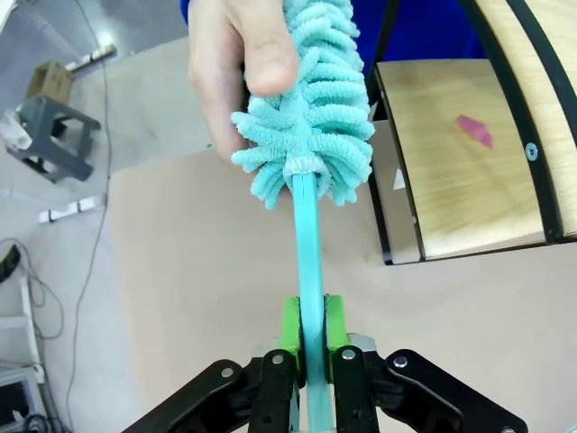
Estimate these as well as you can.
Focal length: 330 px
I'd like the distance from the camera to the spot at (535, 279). The camera is 15.9 inches from the spot at (535, 279).
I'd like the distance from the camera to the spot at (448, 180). The camera is 10.9 inches from the spot at (448, 180).
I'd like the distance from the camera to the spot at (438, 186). The camera is 10.9 inches from the spot at (438, 186).
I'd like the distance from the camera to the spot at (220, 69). The camera is 5.7 inches from the spot at (220, 69).
